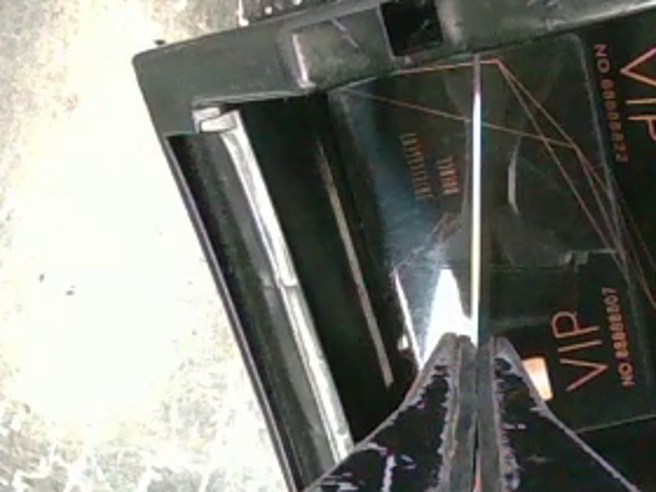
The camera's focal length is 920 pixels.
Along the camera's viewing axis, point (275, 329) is 17.2 cm out.
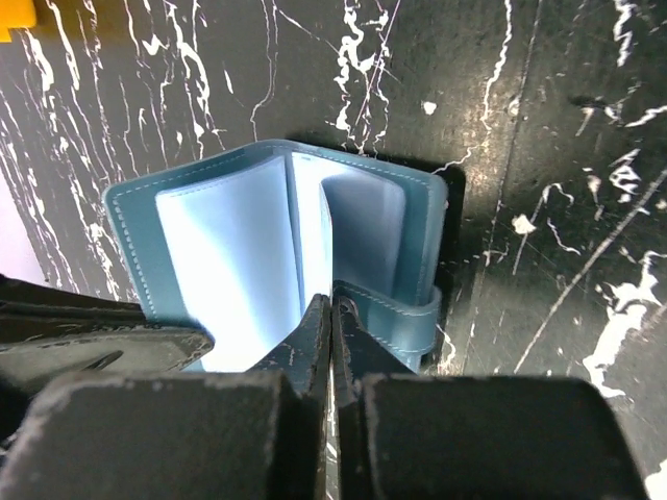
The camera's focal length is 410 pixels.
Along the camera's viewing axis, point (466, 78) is 12.3 cm out.
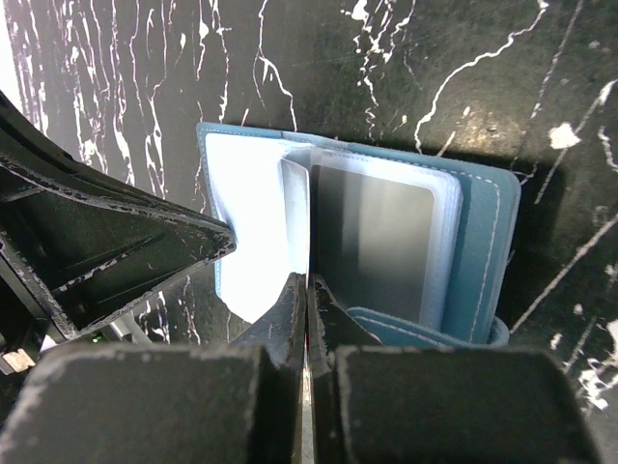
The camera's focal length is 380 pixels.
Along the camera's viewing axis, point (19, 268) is 14.2 cm out.
